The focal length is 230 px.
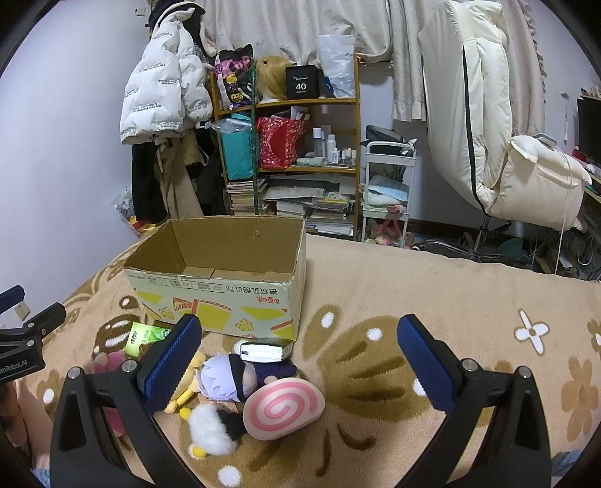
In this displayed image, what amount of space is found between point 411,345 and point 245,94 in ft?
3.917

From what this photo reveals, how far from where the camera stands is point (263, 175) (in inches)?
44.78

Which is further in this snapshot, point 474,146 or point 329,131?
point 329,131

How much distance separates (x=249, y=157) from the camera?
3.362 feet

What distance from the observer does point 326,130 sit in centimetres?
103.0

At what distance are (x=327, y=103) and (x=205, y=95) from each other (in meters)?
0.578

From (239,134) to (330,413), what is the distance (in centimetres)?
107.0

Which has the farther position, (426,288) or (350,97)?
(350,97)

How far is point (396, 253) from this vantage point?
0.453 meters

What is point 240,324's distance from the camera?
28.1 cm

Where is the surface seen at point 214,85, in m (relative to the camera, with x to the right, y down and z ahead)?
(-0.415, -0.799, 0.870)

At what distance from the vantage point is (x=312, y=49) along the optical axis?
78.7cm

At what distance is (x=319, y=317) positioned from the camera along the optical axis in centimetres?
32.8

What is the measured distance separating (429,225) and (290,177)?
2.871 feet

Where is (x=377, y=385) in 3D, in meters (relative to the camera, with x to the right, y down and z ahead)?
(0.092, 0.161, 0.229)

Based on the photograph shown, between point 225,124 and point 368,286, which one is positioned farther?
point 225,124

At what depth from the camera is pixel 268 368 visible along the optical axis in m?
0.232

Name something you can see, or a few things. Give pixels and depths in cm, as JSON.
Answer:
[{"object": "box", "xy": [225, 285], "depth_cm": 23.9}, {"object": "small dark-and-white carton", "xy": [262, 351], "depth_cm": 22.7}, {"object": "doll", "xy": [225, 379], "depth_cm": 20.3}, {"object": "fluffy white-and-black plush", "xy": [212, 428], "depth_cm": 16.3}, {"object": "round pink-and-white swirl cushion", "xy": [284, 407], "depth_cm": 17.9}]
